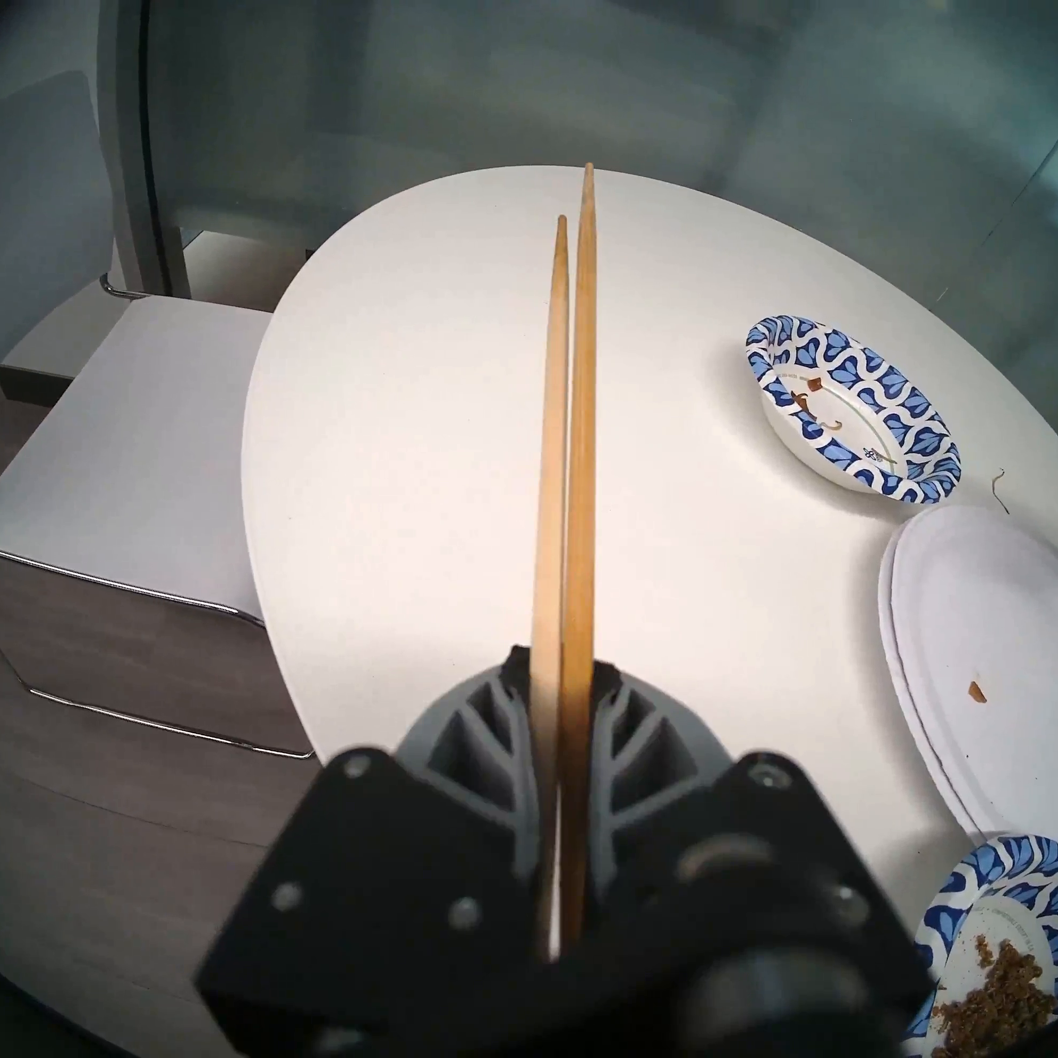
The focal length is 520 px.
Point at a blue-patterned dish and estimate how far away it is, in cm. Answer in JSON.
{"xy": [854, 420], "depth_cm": 41.2}
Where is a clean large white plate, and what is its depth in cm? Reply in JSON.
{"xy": [992, 611], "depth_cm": 30.3}
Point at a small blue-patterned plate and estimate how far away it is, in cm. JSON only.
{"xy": [1025, 890], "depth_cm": 18.3}
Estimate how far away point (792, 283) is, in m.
0.552
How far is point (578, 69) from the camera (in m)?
0.628
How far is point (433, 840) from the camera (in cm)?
6.5
